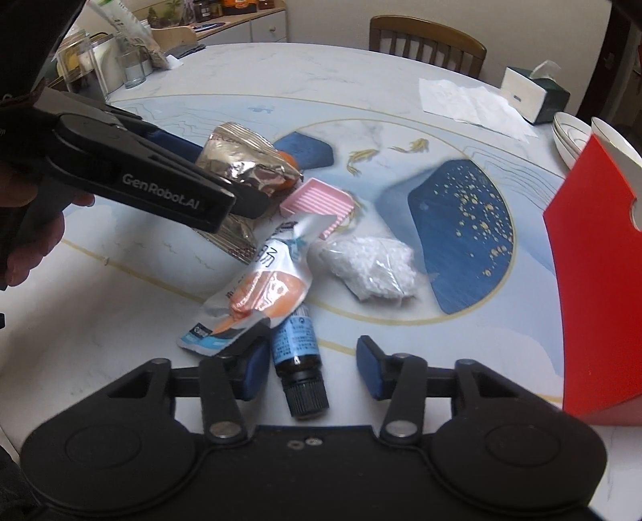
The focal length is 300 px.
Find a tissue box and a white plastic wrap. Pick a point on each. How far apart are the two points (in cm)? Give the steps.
Tissue box: pixel (538, 98), depth ~ 31.6 cm
White plastic wrap: pixel (375, 266), depth ~ 17.4 cm
Offset across the image ~ 42.8 cm
Depth offset = 31.6 - 17.4 = 14.2 cm
Total distance = sqrt(offset across the image**2 + depth offset**2) = sqrt(42.8**2 + 14.2**2) = 45.1 cm
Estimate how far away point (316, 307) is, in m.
0.19
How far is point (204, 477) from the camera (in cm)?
4.1
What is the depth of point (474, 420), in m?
0.05
